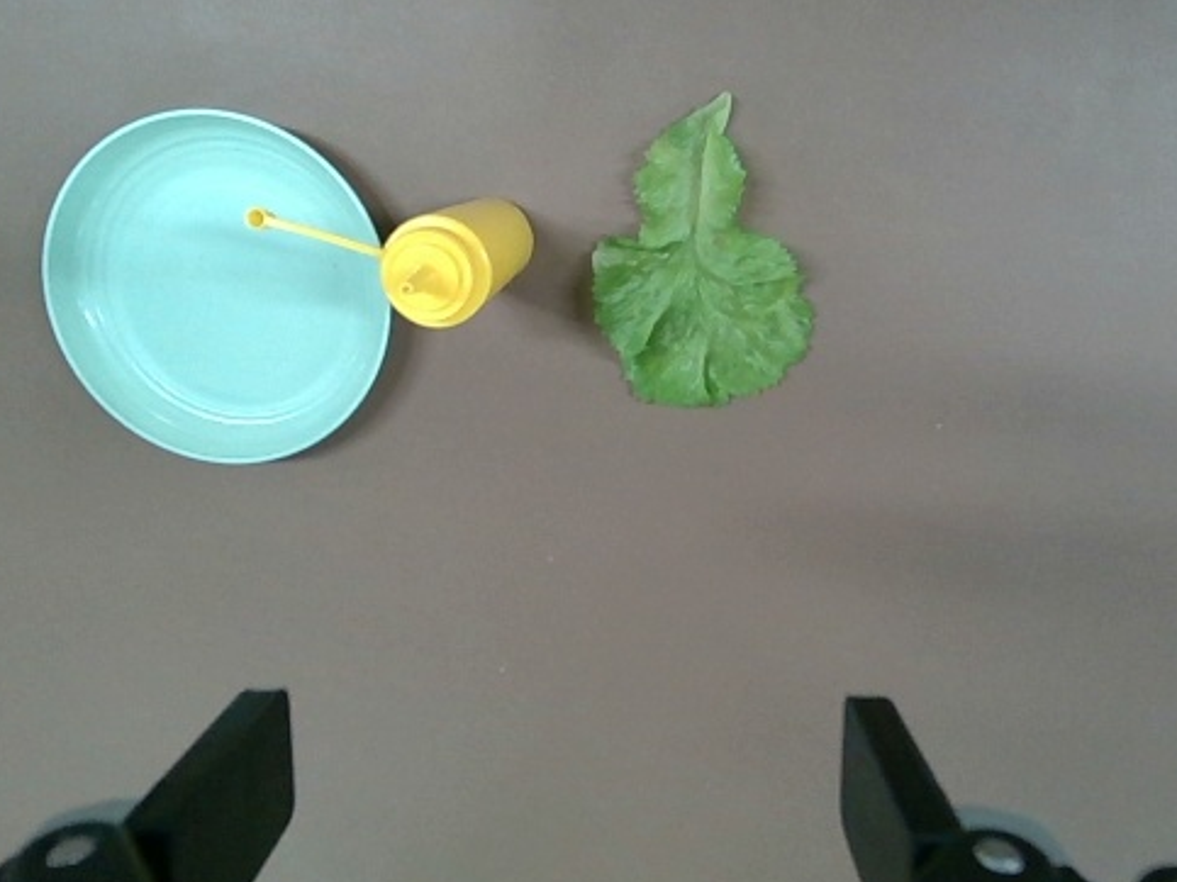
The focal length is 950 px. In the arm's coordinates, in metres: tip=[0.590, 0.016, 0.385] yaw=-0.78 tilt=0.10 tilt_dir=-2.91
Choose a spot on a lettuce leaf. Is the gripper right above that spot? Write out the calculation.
Lettuce leaf: pixel (698, 283)
Where the gripper would land: (648, 345)
Error right in the image ≈ 0.028 m
Error up in the image ≈ 0.035 m
Image right, in the arm's axes = (cos(yaw), sin(yaw)) = (cos(-0.78), sin(-0.78)) = (0.711, -0.703)
Image up, in the arm's axes = (-sin(yaw), cos(yaw)) = (0.703, 0.711)
Move = error right * image right + error up * image up = 0.028 * (0.711, -0.703) + 0.035 * (0.703, 0.711) = (0.045, 0.005) m
Target = tip + move = (0.590, 0.016) + (0.045, 0.005) = (0.635, 0.021) m
Distance to move = sqrt(0.045^2 + 0.005^2) = 0.045 m
Lined up (within 0.02 m)? 0.045 >= 0.02, so no
